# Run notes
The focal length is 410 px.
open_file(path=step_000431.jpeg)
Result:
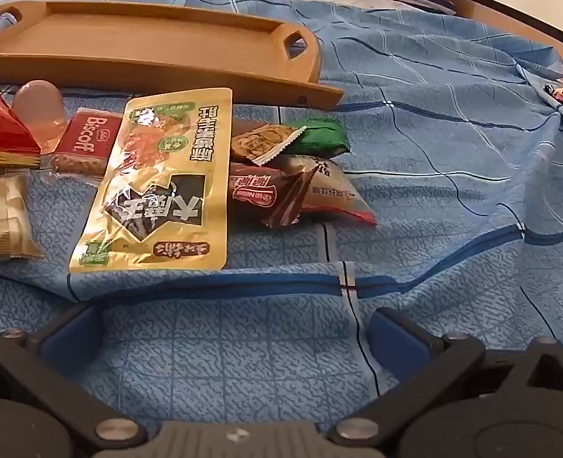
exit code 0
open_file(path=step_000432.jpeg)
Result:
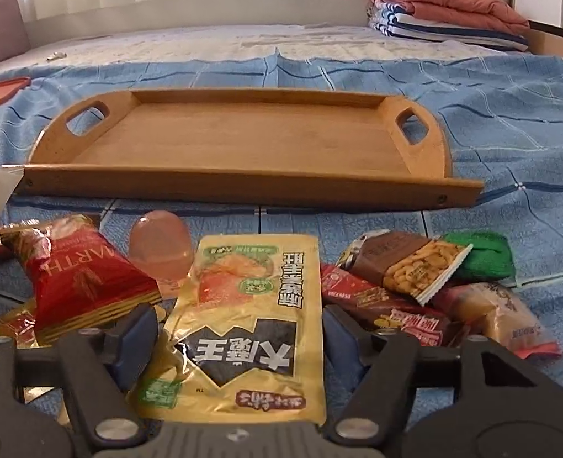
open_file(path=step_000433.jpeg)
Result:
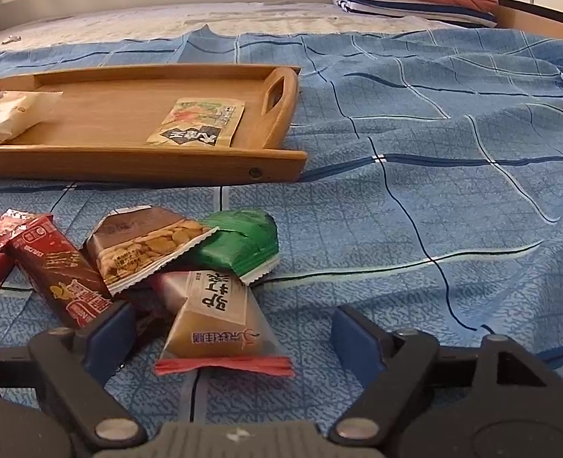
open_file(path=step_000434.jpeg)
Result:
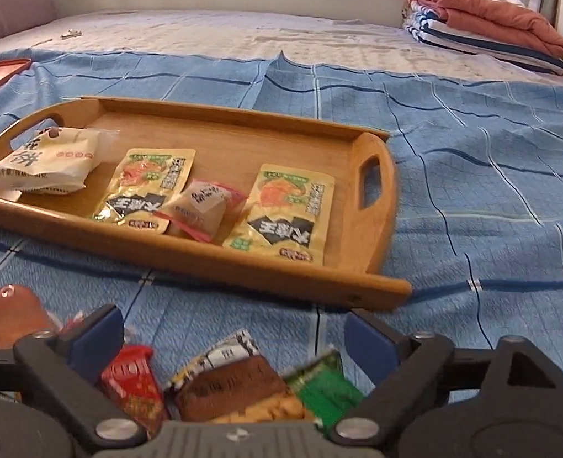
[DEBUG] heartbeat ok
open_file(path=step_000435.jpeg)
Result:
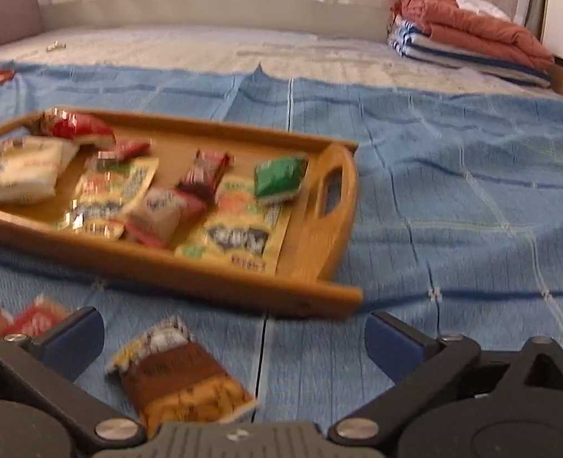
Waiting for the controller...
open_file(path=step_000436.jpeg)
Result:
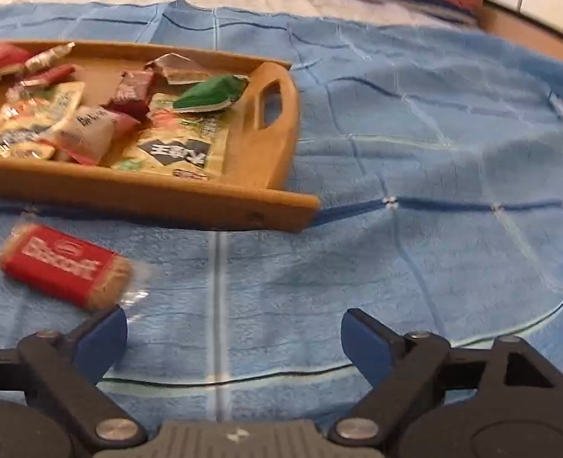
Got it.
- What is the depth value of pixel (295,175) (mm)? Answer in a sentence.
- I'd estimate 274 mm.
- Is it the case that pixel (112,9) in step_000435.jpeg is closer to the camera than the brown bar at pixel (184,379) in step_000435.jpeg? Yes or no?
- No.
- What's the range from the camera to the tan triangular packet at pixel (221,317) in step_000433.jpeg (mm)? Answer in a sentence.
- I'd say 140 mm.
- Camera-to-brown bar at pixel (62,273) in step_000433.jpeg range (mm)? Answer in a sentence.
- I'd estimate 162 mm.
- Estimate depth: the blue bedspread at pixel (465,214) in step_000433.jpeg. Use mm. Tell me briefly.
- 239 mm, roughly.
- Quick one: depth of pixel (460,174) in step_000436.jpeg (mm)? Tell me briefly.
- Looks like 294 mm.
